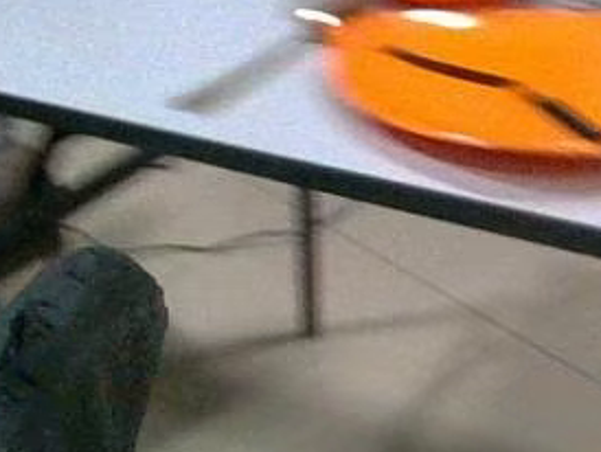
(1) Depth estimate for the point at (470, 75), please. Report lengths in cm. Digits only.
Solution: 48.4
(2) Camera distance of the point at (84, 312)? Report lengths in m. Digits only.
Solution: 0.085
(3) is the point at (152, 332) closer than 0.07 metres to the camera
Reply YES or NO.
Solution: NO
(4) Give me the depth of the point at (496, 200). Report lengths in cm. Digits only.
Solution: 39.1
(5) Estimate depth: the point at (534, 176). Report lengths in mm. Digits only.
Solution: 406
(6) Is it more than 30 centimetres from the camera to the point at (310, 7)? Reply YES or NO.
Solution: YES
